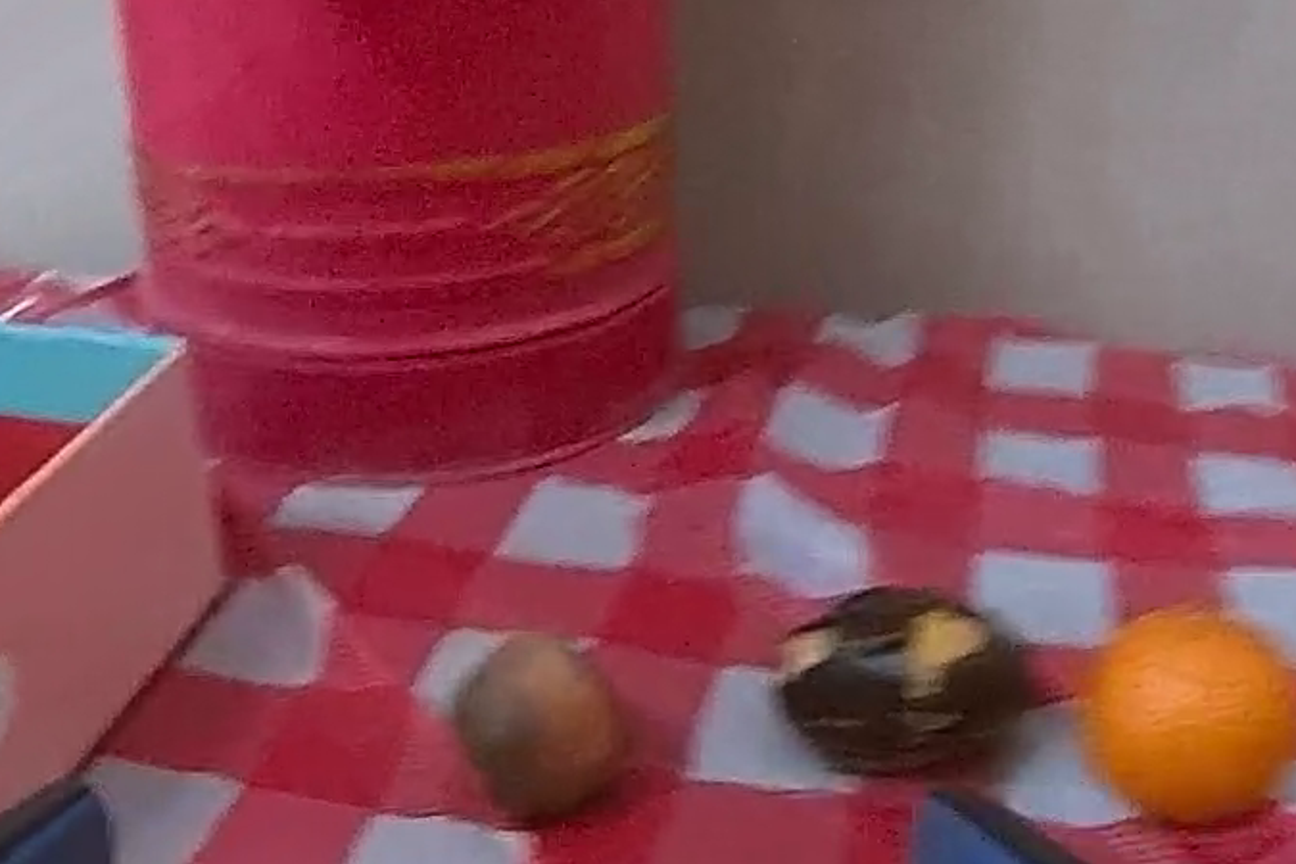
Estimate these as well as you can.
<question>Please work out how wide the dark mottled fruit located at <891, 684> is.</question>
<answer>Approx. 3.1 cm</answer>
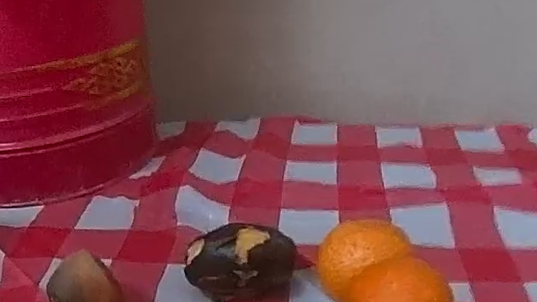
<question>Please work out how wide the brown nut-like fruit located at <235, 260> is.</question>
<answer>Approx. 3.1 cm</answer>
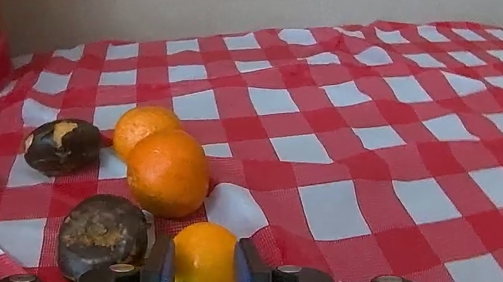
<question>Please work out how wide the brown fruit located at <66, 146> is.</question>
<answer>Approx. 3.0 cm</answer>
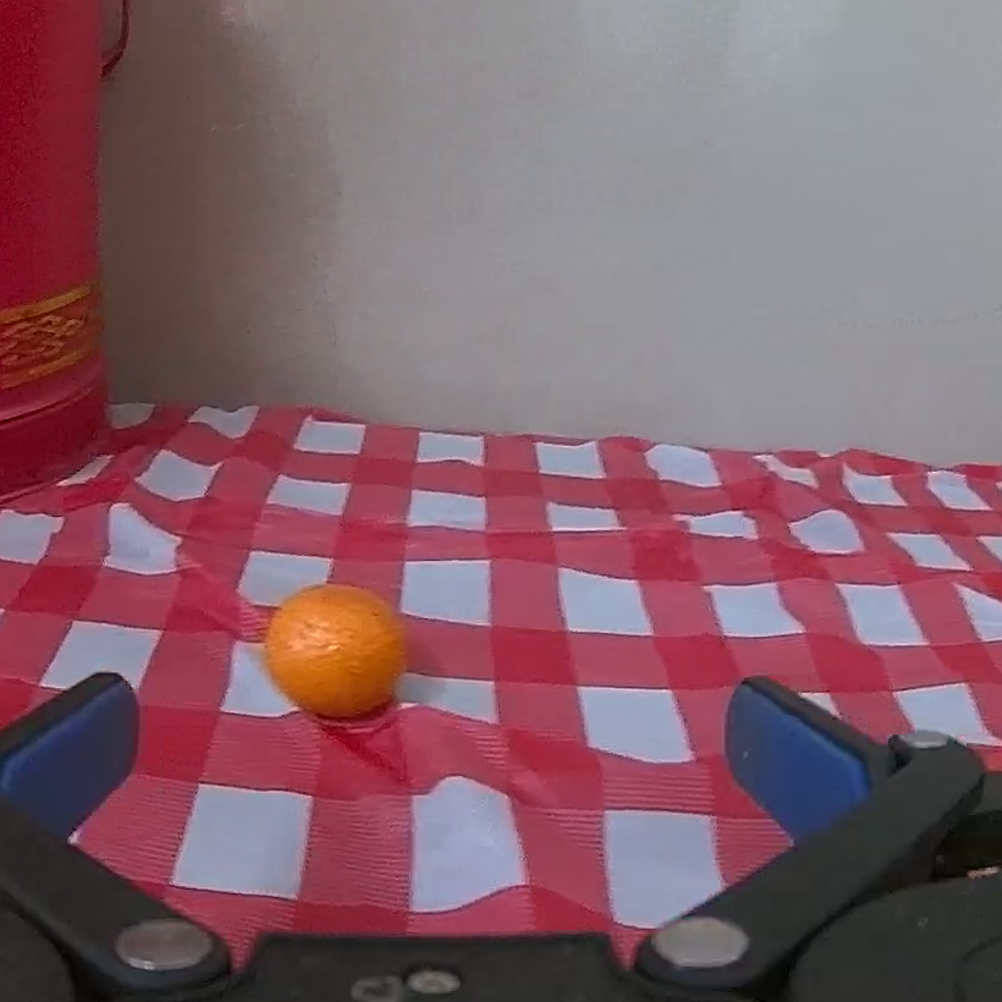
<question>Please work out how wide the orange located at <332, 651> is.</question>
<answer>Approx. 3.8 cm</answer>
